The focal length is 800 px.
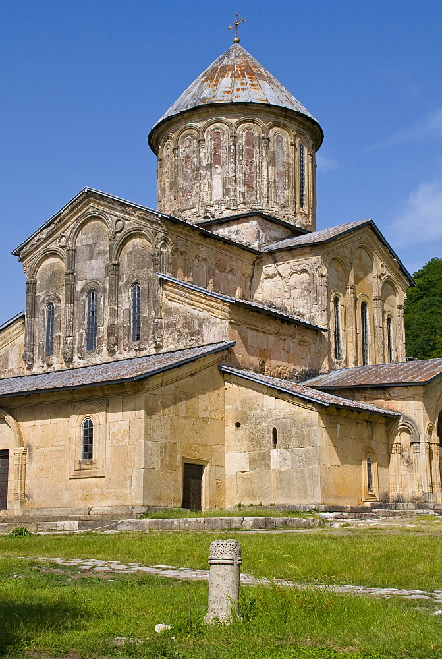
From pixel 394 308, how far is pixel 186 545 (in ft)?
74.8

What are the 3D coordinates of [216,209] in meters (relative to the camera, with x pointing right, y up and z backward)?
(-0.19, 4.96, -32.91)

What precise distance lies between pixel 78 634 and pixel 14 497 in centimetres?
1768

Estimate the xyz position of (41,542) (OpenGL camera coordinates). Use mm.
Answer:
(-3414, -4046, -15148)

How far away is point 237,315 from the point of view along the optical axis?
83.9 ft

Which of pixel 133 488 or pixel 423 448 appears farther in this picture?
pixel 423 448

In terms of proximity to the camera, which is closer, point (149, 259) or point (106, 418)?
point (106, 418)

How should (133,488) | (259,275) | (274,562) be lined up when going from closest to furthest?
(274,562) → (133,488) → (259,275)

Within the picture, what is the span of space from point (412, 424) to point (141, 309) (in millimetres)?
9787

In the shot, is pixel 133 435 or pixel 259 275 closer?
pixel 133 435

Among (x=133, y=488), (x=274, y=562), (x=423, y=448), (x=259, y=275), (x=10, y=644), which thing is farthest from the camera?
(x=259, y=275)

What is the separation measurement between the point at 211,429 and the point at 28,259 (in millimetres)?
11470

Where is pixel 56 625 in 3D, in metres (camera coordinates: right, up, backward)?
(-1.59, -2.86, -7.72)

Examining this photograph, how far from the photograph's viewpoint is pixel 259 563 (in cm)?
1116

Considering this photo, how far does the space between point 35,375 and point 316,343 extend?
1035 centimetres

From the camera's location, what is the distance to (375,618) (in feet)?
25.7

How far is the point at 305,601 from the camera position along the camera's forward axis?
8273 millimetres

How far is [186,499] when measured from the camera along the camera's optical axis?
76.4 feet

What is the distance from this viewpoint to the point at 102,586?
953 centimetres

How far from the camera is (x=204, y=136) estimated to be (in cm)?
3359

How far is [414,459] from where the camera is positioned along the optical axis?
25.9 meters

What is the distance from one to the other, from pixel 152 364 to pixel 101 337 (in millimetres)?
5270

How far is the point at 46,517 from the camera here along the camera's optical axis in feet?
74.3
